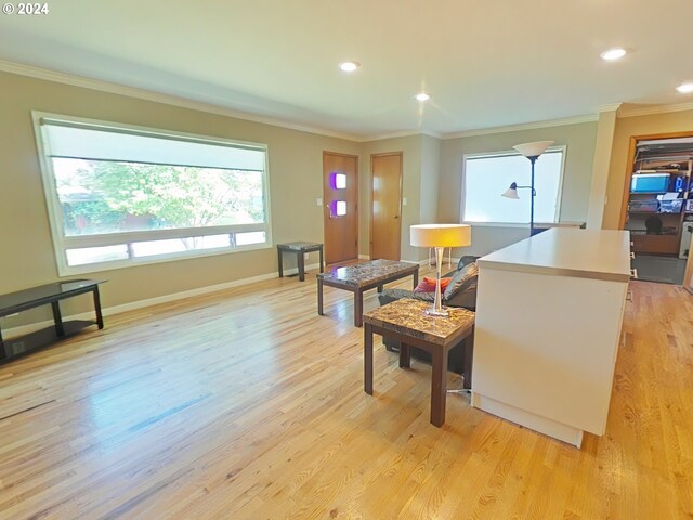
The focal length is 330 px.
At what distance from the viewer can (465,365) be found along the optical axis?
7.28ft

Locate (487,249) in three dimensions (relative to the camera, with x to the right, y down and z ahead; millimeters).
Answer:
(2722, -198, 6266)

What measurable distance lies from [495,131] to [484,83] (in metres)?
2.65

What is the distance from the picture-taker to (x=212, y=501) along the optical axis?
56.8 inches

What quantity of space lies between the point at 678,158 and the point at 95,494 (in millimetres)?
10812

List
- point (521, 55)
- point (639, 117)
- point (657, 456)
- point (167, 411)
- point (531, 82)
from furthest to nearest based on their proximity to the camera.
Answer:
point (639, 117)
point (531, 82)
point (521, 55)
point (167, 411)
point (657, 456)

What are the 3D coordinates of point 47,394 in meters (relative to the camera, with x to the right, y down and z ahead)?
(-2.07, 0.93, 2.24)

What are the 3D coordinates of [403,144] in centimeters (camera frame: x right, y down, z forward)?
(109, -221, 623)

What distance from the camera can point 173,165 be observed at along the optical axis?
13.5 feet

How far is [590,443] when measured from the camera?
1.74m

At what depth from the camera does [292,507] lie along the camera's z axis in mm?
1406

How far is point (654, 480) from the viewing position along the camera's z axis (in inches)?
59.4

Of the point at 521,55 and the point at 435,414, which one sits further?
the point at 521,55

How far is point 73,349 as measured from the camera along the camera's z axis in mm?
2920

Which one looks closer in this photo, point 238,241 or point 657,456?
point 657,456

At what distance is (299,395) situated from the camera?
7.24 feet

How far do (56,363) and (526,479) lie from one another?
3.42m

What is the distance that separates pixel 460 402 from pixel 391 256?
15.6ft

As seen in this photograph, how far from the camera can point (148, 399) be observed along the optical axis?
86.4 inches

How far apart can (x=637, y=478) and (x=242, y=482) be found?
6.09ft

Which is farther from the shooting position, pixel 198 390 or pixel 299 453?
pixel 198 390

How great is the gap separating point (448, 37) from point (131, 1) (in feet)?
7.12

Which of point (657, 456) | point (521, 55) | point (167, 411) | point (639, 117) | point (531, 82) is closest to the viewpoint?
point (657, 456)
